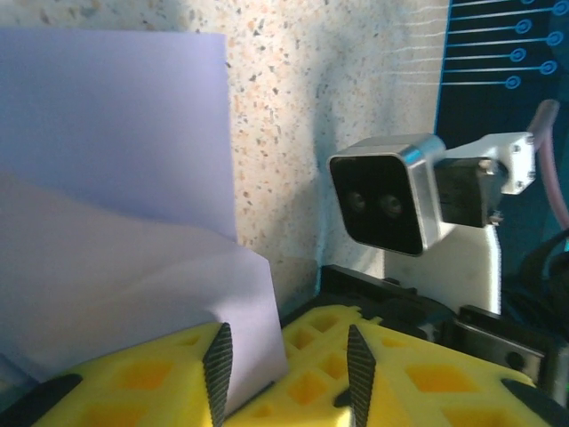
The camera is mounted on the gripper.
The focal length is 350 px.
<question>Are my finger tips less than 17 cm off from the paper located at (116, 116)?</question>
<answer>Yes</answer>
